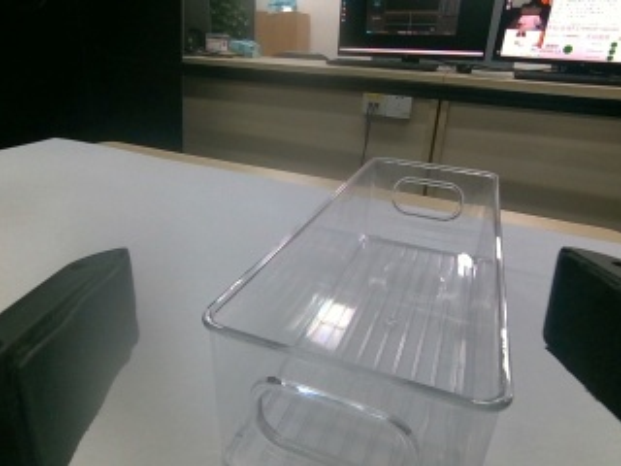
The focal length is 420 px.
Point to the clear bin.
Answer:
[377, 292]

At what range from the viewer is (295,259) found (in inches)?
8.62

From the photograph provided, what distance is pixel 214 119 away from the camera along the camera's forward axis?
69.98 inches

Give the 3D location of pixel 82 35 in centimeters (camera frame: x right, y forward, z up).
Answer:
(-78.7, 142.6, 68.0)

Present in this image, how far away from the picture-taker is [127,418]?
194 millimetres

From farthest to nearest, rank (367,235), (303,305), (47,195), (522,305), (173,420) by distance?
(47,195)
(367,235)
(522,305)
(303,305)
(173,420)

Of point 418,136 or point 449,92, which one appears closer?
point 449,92

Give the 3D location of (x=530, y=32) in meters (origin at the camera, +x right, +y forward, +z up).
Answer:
(0.803, 1.542, 0.733)

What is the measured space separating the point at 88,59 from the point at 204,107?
463 mm

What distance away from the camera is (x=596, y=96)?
97.0 centimetres

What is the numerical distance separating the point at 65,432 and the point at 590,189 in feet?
5.406

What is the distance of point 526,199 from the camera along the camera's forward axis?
1477 mm

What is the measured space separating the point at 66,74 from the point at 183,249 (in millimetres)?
1396

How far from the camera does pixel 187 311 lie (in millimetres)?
271

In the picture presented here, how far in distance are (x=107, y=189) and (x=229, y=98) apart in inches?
53.11

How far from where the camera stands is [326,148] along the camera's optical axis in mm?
1648

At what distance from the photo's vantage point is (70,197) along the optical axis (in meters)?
0.437

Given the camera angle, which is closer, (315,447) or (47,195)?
(315,447)
